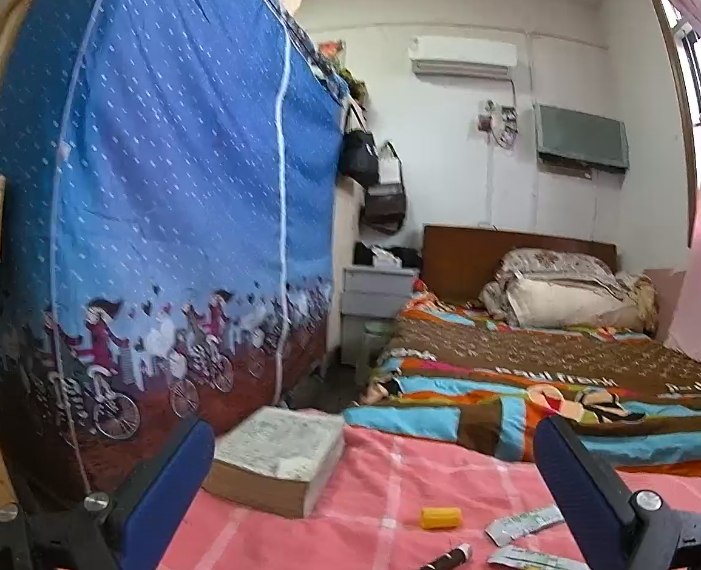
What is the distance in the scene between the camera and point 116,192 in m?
0.56

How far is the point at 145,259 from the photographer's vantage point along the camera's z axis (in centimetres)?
64.1

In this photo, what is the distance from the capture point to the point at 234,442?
274 mm

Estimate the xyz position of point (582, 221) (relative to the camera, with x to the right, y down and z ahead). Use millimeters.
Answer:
(1639, -488, 2265)

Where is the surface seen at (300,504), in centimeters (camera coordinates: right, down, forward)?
(-3.7, 15.1, 22.7)

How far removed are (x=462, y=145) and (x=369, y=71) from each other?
945mm

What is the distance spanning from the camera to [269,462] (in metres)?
0.25

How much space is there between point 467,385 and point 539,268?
1406 mm

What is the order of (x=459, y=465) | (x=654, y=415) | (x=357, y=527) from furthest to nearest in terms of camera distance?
(x=654, y=415) → (x=459, y=465) → (x=357, y=527)

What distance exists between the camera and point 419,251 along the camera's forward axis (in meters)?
2.55

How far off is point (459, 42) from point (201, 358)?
8.799ft

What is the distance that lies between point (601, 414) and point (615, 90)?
9.245 ft

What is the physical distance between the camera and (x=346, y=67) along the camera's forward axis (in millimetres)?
2622

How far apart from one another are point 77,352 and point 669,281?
2.45 m

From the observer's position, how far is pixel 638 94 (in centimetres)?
172.7

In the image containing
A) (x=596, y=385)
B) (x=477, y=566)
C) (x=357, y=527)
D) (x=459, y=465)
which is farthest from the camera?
(x=596, y=385)

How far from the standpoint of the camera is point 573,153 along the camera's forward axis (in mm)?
2166

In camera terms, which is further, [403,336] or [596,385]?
[403,336]

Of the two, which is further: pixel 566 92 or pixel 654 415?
pixel 566 92

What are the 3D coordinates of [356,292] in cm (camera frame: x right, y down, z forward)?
(3.5, 4.2, 219.0)

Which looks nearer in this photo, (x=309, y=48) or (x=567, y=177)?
(x=309, y=48)

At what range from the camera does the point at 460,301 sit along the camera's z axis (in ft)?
7.63

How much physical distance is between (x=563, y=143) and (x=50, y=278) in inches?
109.93
